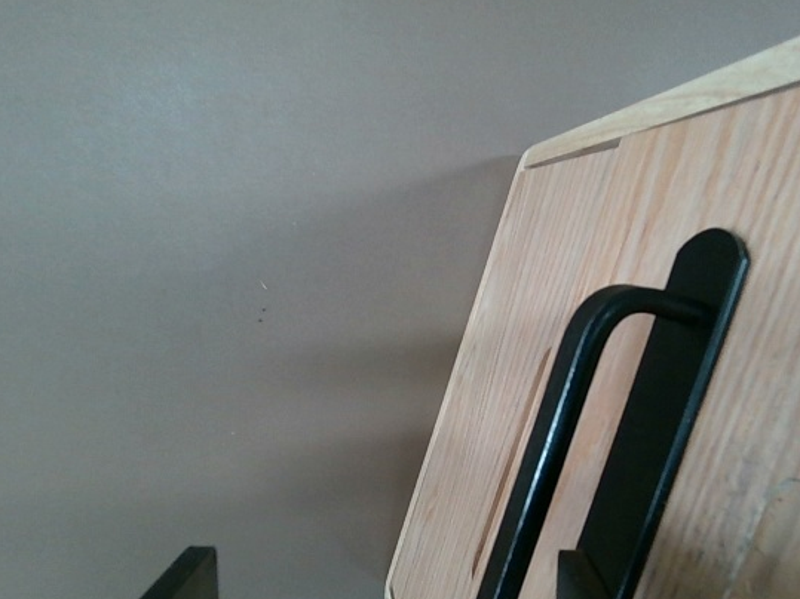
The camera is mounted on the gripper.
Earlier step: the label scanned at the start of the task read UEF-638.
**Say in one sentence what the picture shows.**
The picture shows a close view of a pale wooden panel with a black handle, next to a plain grey surface.

**Estimate how far from the lens the point near 778,424 is. [inches]**
4.8 in

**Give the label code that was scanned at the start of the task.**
UEF-638

**camera view, up or down, to get the fingers pointed at the point near 778,424**
Up

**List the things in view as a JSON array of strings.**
["wooden panel", "black handle", "grey surface", "gripper tips"]

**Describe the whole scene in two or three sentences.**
A light wooden panel with a black metal handle stands at the right, tilted in the view. Behind and to the left of it is a plain grey surface with soft shadows and a few tiny specks. The dark tips of the gripper show at the bottom edge.

**Euclidean distance, fingertips → the thin black bar handle near 552,426, in inches?**
2.2 in

